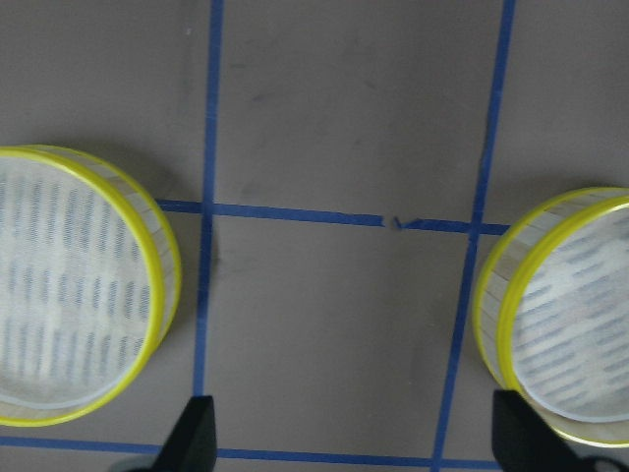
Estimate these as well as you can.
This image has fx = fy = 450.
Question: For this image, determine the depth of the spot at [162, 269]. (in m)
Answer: ~0.359 meters

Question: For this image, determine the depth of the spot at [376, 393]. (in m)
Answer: ~0.438 meters

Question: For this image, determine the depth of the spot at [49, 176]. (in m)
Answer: ~0.361 meters

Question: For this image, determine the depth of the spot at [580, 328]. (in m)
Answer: ~0.407 meters

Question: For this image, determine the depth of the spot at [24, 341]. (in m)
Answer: ~0.387 meters

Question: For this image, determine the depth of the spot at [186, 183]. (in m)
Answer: ~0.392 meters

